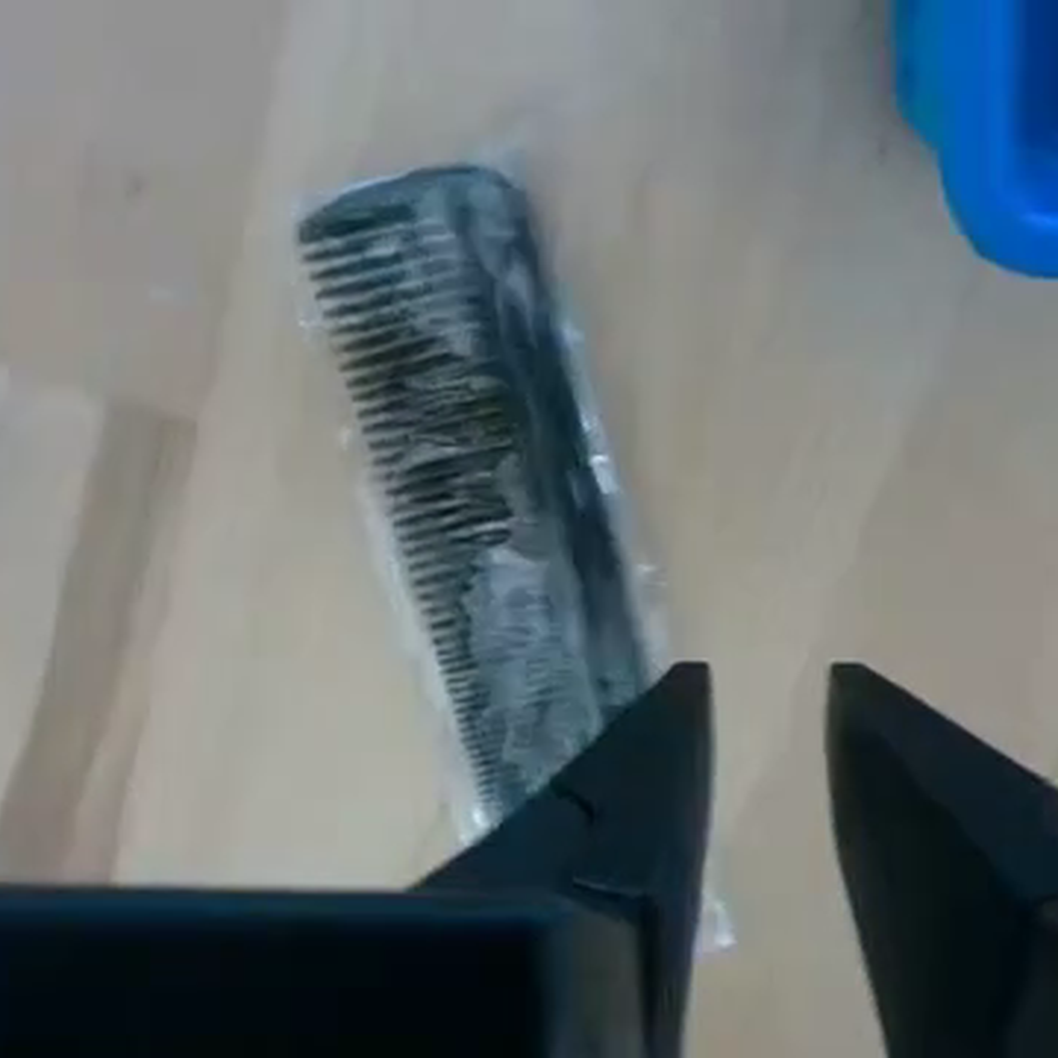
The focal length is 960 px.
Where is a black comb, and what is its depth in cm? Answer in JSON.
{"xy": [436, 298], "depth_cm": 12.7}
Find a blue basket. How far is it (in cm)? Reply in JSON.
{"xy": [1050, 83], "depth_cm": 12.0}
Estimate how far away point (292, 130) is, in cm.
11.9
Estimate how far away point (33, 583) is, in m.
0.134
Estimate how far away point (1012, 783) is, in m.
0.075
